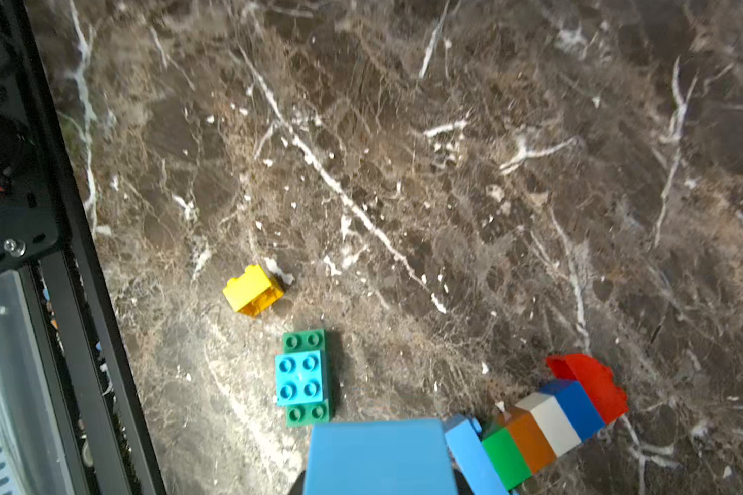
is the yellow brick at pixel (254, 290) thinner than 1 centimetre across Nope.
